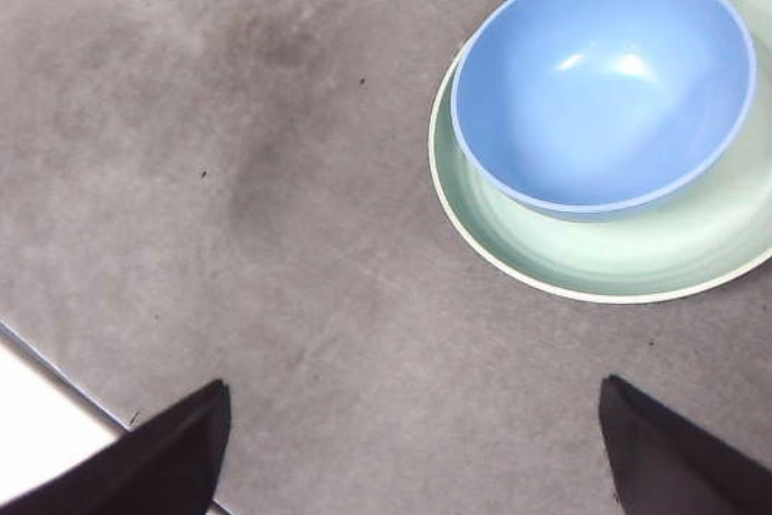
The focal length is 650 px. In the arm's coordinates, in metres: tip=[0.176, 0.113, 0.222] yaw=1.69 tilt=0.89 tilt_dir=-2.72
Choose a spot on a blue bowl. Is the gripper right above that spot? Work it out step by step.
Blue bowl: at (603, 84)
Spot straight below the gripper: (570, 502)
Offset right in the picture ≈ 0.041 m
Offset up in the picture ≈ 0.218 m
Picture right, in the arm's axes = (cos(yaw), sin(yaw)) = (cos(1.69), sin(1.69)) = (-0.119, 0.993)
Picture up, in the arm's axes = (-sin(yaw), cos(yaw)) = (-0.993, -0.119)
Move = offset right · picture right + offset up · picture up = 0.041 · (-0.119, 0.993) + 0.218 · (-0.993, -0.119) = (-0.221, 0.015) m
New position = tip + move = (0.176, 0.113) + (-0.221, 0.015) = (-0.045, 0.128) m
Length of the move = √((-0.221)² + 0.015²) = 0.222 m
Lined up (within 0.02 m)? 0.222 ≥ 0.02, so no
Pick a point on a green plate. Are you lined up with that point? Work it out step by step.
Green plate: at (751, 229)
Spot straight below the gripper: (570, 502)
Offset right in the picture ≈ 0.097 m
Offset up in the picture ≈ 0.116 m
Picture right, in the arm's axes = (cos(yaw), sin(yaw)) = (cos(1.69), sin(1.69)) = (-0.119, 0.993)
Picture up, in the arm's axes = (-sin(yaw), cos(yaw)) = (-0.993, -0.119)
Move = offset right · picture right + offset up · picture up = 0.097 · (-0.119, 0.993) + 0.116 · (-0.993, -0.119) = (-0.127, 0.083) m
New position = tip + move = (0.176, 0.113) + (-0.127, 0.083) = (0.049, 0.196) m
Length of the move = √((-0.127)² + 0.083²) = 0.152 m
Lined up (within 0.02 m)? 0.152 ≥ 0.02, so no
